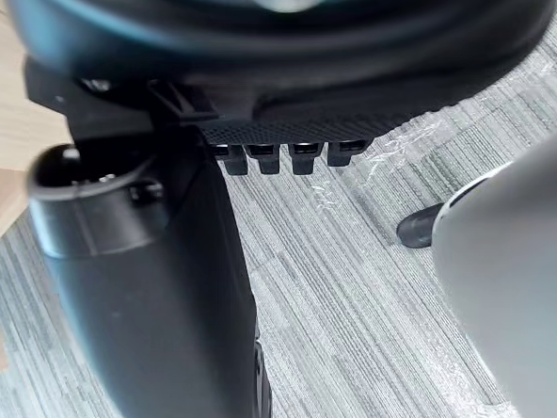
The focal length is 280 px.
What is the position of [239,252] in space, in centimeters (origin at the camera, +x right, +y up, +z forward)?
(-1.0, -1.2, 7.6)

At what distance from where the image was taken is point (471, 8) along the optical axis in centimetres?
4.2

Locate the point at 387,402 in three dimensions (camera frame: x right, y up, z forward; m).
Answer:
(0.221, -0.394, 0.583)

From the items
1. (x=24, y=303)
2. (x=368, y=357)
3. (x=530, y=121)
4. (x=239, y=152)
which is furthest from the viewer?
(x=24, y=303)

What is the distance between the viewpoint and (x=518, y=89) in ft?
1.646

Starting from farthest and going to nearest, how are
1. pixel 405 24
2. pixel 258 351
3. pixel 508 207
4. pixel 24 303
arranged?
pixel 24 303 > pixel 508 207 > pixel 258 351 > pixel 405 24

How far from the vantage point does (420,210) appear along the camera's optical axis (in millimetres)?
557

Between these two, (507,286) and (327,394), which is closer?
(507,286)

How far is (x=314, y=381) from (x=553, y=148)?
25.47 inches

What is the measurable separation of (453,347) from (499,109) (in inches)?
17.62

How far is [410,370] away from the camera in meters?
0.568

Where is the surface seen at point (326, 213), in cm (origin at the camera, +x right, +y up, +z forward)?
(10.4, -1.0, 62.2)

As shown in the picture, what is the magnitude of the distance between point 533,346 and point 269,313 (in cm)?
57.3

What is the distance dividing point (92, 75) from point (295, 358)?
27.76 inches

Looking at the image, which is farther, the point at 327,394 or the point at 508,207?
the point at 327,394

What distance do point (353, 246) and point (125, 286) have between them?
0.589m

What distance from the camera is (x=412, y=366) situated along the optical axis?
22.31 inches

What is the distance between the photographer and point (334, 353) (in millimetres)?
619

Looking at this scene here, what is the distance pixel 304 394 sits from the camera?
0.642 metres

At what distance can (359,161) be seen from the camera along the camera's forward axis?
1.961 feet

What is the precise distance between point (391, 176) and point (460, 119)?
157mm

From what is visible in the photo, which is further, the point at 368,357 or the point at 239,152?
the point at 368,357

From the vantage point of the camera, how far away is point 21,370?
977 mm
